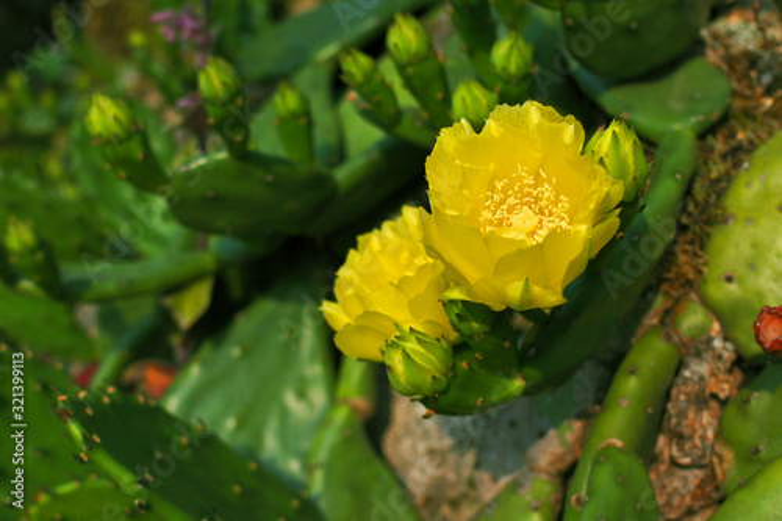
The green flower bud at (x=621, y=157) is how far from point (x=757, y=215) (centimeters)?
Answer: 13 centimeters
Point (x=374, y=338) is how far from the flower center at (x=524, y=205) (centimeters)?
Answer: 8 centimeters
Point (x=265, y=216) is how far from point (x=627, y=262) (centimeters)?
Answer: 20 centimeters
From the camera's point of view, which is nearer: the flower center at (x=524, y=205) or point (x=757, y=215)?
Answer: the flower center at (x=524, y=205)
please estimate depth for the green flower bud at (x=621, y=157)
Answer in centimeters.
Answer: 42 centimeters
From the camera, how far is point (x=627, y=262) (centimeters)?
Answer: 48 centimeters
